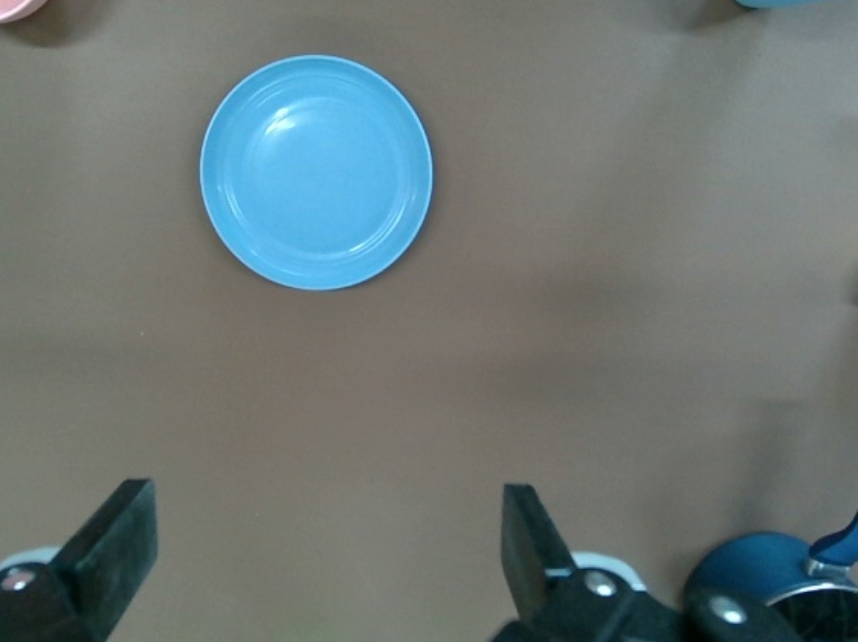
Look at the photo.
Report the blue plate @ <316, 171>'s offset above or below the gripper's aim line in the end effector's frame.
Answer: up 116 mm
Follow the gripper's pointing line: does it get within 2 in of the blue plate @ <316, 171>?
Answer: no
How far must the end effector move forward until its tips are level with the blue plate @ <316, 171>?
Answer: approx. 377 mm
